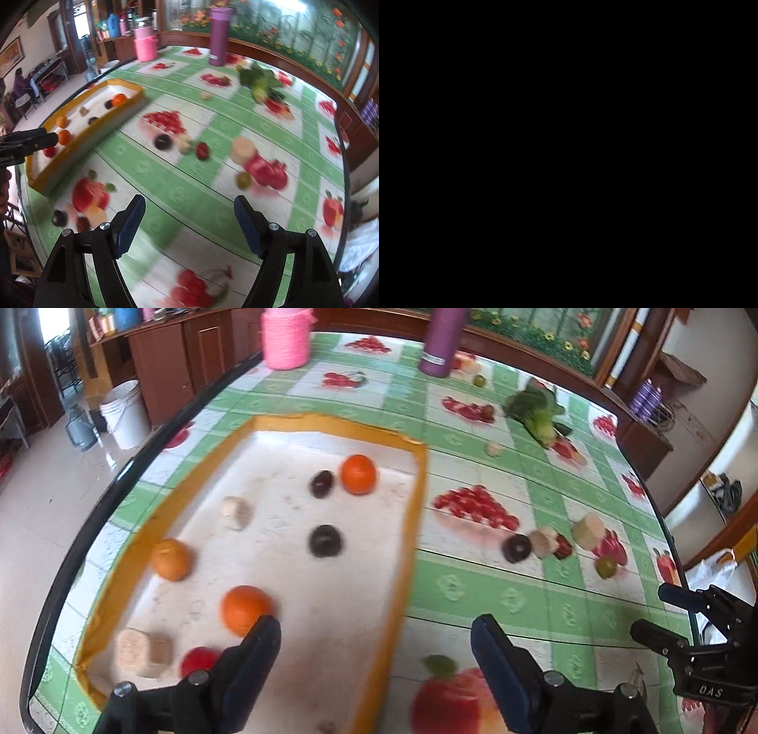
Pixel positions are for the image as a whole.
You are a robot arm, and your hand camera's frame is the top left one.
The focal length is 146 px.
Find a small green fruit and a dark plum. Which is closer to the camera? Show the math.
Small green fruit: at (244, 180), depth: about 18.2 cm
Dark plum: at (163, 141), depth: about 23.6 cm
Depths: 18.2 < 23.6
Answer: small green fruit
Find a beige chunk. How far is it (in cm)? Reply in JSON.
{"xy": [243, 148], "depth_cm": 19.8}
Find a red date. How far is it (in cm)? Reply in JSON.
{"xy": [202, 150], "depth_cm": 20.7}
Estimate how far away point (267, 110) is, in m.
0.292
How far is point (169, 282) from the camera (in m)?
0.126
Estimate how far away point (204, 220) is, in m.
0.171
